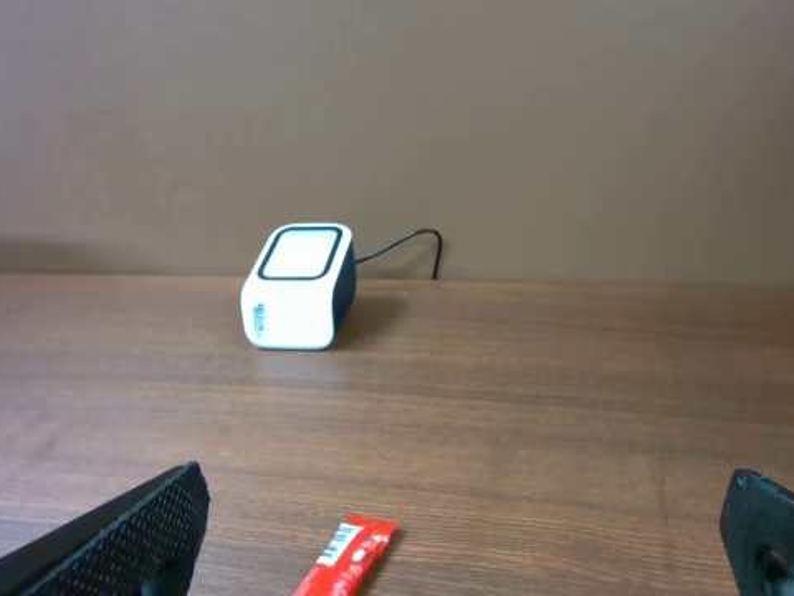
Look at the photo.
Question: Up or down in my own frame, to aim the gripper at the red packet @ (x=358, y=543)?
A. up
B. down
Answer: B.

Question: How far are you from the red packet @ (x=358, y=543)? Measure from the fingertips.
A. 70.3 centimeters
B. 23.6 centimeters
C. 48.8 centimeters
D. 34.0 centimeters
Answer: B.

